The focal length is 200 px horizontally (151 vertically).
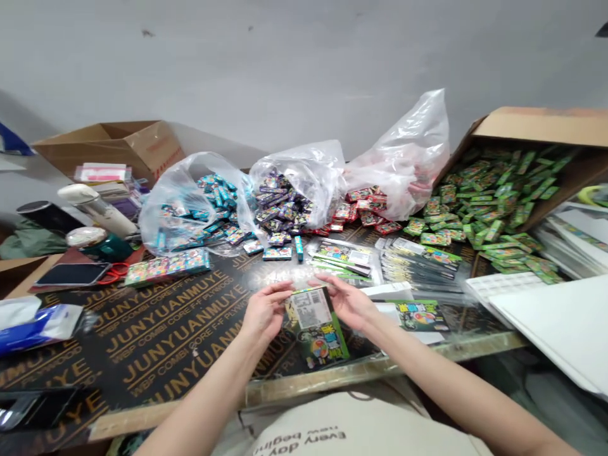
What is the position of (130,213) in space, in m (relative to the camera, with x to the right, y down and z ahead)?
(-0.580, -0.067, 0.658)

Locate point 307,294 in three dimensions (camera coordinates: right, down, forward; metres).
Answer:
(0.006, 0.161, 0.365)

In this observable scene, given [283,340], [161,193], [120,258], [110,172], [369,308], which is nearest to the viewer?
[369,308]

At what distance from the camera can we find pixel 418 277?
53.0 cm

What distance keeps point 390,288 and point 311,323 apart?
0.738ft

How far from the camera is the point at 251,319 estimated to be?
0.30m

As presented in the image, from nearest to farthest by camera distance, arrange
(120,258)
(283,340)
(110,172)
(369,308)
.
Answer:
(369,308) < (283,340) < (120,258) < (110,172)

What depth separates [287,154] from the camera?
0.66 meters

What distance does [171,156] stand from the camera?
88.9cm

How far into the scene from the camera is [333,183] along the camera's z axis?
2.051 ft

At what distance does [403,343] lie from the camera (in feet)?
0.97

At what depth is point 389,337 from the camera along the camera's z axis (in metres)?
0.30

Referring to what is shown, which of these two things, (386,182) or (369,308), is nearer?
(369,308)

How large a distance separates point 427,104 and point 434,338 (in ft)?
2.78

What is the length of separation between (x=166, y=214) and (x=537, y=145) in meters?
1.16

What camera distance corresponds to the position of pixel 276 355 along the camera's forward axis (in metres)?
0.39

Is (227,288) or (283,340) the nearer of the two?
(283,340)

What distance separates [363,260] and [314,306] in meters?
0.27

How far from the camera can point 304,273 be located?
554mm

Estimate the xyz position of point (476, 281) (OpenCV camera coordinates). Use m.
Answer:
(0.451, 0.184, 0.528)

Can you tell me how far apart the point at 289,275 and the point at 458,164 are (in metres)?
0.74

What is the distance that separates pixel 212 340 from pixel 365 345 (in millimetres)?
320

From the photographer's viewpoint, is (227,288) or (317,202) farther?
(317,202)
